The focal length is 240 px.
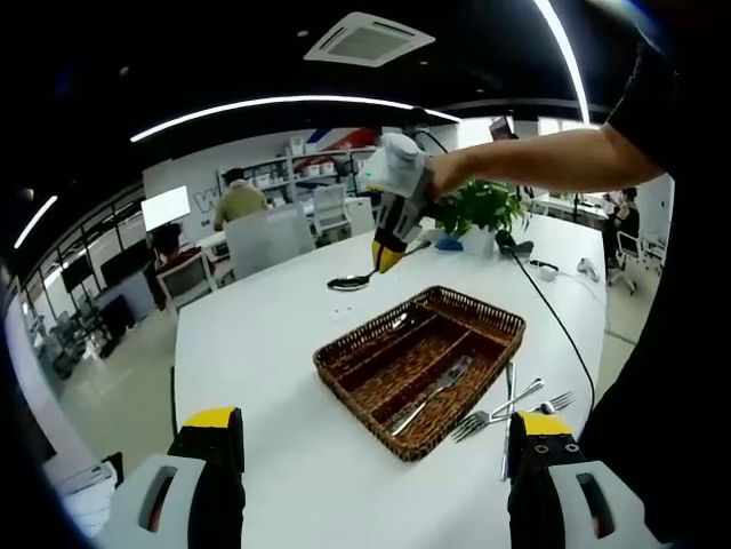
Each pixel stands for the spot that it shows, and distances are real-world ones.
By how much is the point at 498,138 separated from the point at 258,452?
2631 mm

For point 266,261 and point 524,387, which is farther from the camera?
point 266,261

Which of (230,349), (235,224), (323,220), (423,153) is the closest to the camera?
(423,153)

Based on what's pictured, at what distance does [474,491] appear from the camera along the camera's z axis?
215 millimetres

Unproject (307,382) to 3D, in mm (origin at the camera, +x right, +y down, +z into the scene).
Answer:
(-135, 161, 424)

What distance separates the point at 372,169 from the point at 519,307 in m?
0.502

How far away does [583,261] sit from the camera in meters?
0.665

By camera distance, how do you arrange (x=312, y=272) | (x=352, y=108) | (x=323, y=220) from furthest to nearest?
(x=352, y=108) > (x=323, y=220) > (x=312, y=272)

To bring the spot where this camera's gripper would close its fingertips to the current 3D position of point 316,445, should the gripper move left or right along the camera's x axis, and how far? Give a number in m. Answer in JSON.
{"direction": "left", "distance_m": 0.091}

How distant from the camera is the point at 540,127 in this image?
11.058 feet

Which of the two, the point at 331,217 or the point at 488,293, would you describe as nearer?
the point at 488,293

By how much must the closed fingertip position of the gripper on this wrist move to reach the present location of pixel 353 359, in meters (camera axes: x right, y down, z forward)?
(-0.047, 0.070, 0.331)

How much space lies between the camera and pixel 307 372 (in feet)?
1.475

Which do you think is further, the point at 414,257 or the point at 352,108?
the point at 352,108

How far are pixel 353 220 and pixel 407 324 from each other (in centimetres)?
283.4

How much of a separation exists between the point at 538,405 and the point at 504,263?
60.4cm

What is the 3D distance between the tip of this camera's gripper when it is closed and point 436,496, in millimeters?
233

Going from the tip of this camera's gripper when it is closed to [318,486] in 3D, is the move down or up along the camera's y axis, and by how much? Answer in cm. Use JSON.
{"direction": "down", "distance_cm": 20.4}

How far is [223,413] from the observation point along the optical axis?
86 millimetres

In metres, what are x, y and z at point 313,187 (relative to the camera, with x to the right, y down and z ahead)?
(-1.537, -2.575, 5.080)

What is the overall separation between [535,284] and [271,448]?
0.782 meters

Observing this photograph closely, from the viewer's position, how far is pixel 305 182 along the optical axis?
16.282 ft

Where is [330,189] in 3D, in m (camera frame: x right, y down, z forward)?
(-0.588, -1.305, 2.674)

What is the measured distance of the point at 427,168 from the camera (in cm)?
27.1

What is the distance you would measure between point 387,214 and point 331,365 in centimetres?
29.4

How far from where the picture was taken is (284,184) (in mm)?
4677

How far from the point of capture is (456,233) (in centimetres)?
84.8
